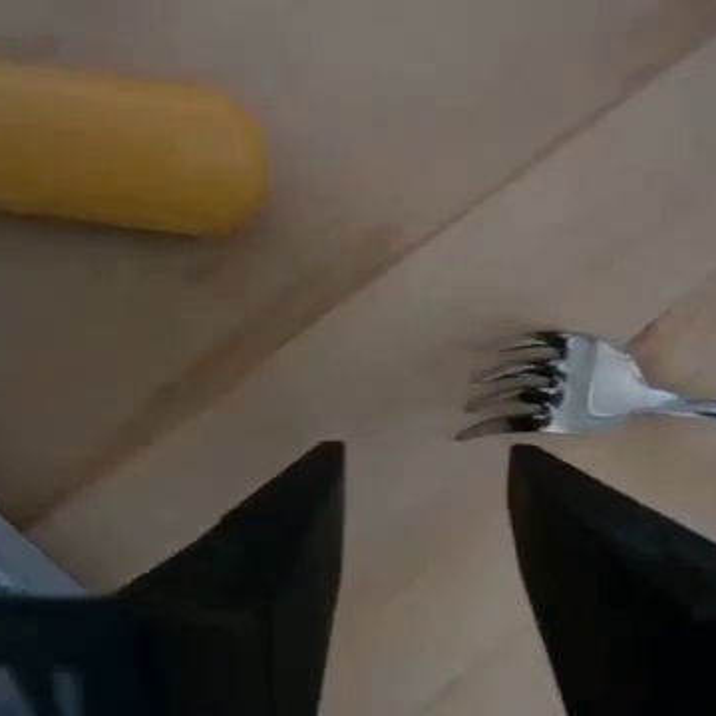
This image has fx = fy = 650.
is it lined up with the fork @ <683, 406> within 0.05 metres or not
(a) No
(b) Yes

(a) No

